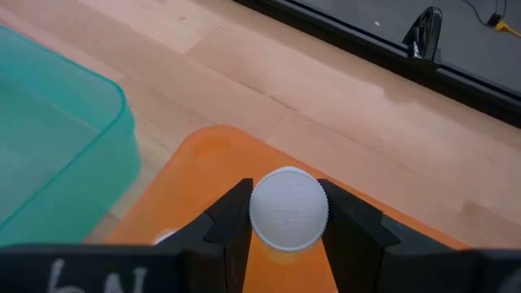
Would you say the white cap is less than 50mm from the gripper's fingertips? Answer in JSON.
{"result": true}
